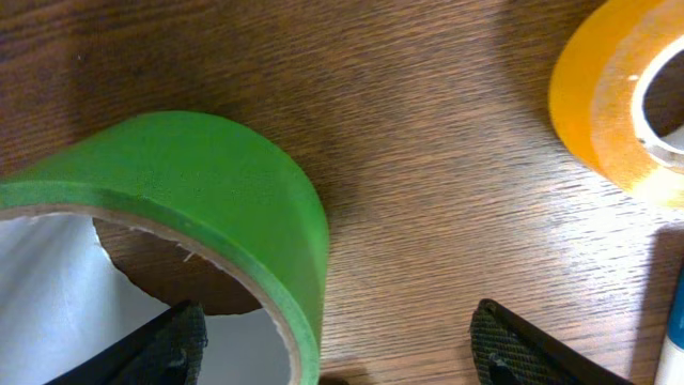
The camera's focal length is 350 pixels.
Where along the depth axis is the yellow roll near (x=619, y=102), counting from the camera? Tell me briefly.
Close to 8.0 cm.
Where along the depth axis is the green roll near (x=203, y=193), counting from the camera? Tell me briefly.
Close to 6.7 cm.
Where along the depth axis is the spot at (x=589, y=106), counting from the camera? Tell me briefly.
Close to 8.2 cm.
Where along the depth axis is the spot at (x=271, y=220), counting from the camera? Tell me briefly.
Close to 7.6 cm.
